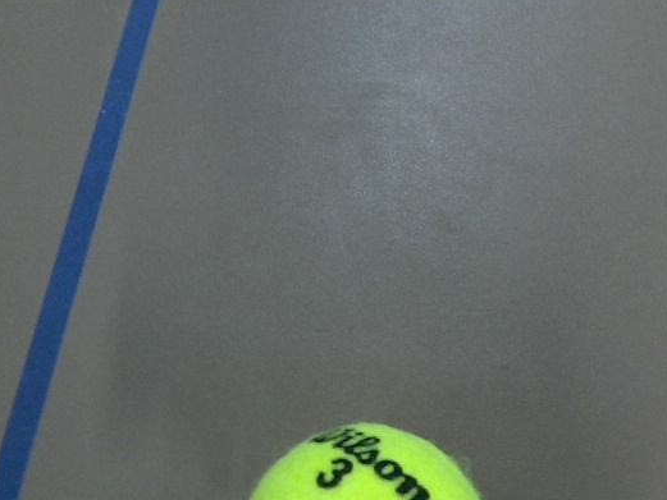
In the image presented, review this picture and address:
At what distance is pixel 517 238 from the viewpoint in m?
0.22

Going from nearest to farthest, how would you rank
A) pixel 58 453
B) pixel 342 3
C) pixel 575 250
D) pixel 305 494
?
pixel 305 494 < pixel 58 453 < pixel 575 250 < pixel 342 3

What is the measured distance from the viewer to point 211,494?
0.642ft

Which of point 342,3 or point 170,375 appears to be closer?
point 170,375

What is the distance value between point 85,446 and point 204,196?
95mm

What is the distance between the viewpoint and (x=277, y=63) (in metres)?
0.23

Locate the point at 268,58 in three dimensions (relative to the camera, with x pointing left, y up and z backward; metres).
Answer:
(0.026, 0.076, -0.233)

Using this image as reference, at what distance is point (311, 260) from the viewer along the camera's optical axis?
21.5 centimetres

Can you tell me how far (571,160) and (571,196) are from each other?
1.5 cm

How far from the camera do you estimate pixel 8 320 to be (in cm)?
20.7

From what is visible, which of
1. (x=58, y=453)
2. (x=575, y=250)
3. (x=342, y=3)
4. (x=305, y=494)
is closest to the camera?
(x=305, y=494)

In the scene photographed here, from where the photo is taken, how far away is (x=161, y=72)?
9.05 inches

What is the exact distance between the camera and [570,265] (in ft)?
0.71

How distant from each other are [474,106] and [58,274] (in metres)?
0.17

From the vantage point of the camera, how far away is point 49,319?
207 mm

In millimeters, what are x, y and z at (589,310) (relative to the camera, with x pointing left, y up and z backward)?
(-94, -22, -214)

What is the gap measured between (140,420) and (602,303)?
0.554ft

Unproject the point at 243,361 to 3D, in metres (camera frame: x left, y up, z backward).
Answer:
(0.031, -0.039, -0.206)

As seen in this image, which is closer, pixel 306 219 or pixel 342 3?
pixel 306 219

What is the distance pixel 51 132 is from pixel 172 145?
0.04 meters

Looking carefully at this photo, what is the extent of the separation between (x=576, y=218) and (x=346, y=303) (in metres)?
0.09

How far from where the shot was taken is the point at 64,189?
0.716 ft

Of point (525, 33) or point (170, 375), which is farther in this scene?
point (525, 33)
